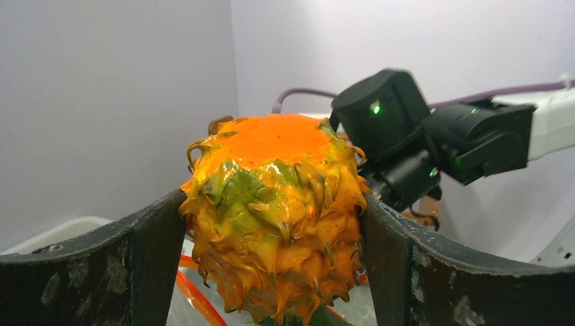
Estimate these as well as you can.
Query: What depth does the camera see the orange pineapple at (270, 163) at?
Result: 11.8 centimetres
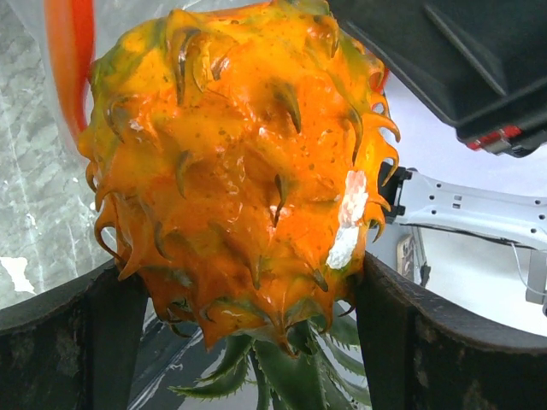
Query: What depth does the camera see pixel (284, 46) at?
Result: 8.9 centimetres
